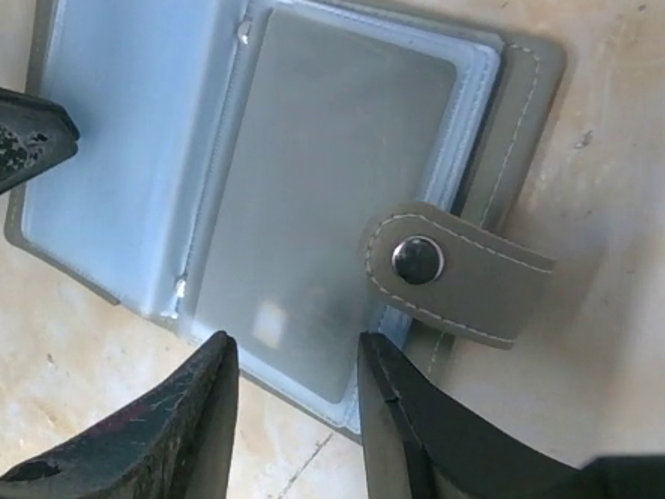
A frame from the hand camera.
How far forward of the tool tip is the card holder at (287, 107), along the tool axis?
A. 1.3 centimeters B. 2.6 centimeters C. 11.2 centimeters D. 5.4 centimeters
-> D.
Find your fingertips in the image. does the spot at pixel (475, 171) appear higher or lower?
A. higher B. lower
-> A.
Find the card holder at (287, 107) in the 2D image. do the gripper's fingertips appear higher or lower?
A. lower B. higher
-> A.
